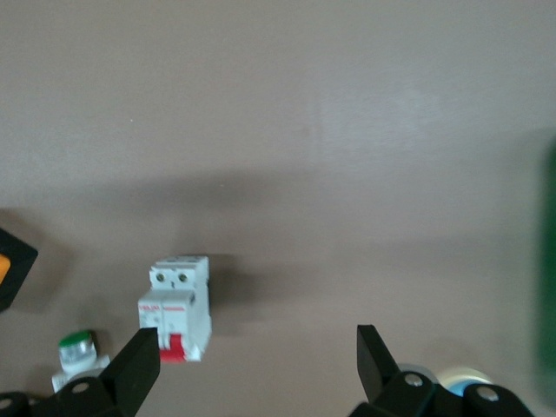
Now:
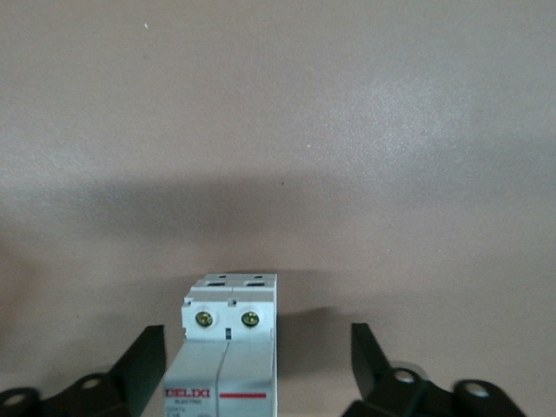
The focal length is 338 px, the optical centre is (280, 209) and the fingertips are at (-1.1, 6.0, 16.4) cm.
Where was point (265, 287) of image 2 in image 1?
[194, 263]
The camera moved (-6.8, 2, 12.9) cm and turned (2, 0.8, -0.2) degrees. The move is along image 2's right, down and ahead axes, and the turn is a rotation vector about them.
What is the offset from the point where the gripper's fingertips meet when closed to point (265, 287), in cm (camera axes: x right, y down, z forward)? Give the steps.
Same point in image 1: (194, 263)
Lens distortion: small
Corrected for the turn = (194, 263) rotated by (-2, -0.8, 0.2) degrees = (188, 275)
Shift in x = 188 - 265 = -77 px
Pixels from centre = 188 - 280 = -92 px
Depth = (focal length * move right - pixels from centre * move ahead) / shift = (338 * (-6.8) - (-92) * 12.9) / (-77) = (-2298.4 - (-1186.8)) / (-77) = -1111.6 / (-77) = 14.4 cm
Right of the camera = (x - centre x) * depth / focal length = (265 - 280) * 14.4 / 338 = -0.6 cm
Down from the camera = (y - centre y) * depth / focal length = (287 - 209) * 14.4 / 338 = 3.3 cm
From the fingertips = (right, down, depth) - fingertips = (-0.6, 3.3, 14.4) - (-1.1, 6.0, 16.4) = (0.5, -2.7, -2.0) cm
Would closing now pinch that exact spot? no
